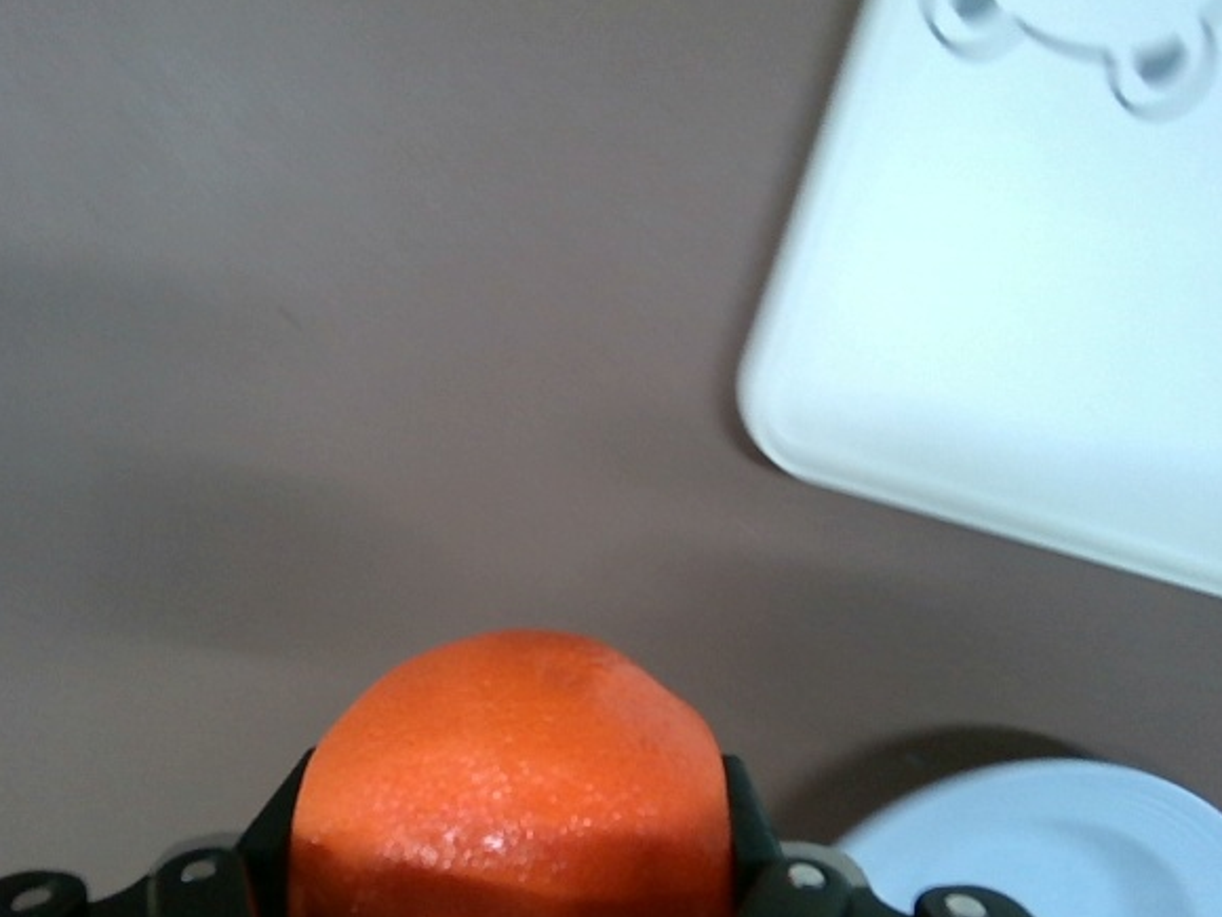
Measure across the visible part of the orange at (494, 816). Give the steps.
Actual size: about 6.7 cm
Edge pixels: (293, 816), (730, 816)
Size in the image = 730 - 293 = 437 px
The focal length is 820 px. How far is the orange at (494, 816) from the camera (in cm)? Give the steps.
Depth = focal length * actual size / size in the image = 820 * 6.7 / 437 = 12.6 cm
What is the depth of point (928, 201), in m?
0.29
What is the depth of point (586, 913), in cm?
11.1
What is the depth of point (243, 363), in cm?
30.3
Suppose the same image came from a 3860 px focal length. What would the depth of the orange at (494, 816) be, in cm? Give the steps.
Depth = focal length * actual size / size in the image = 3860 * 6.7 / 437 = 59.2 cm
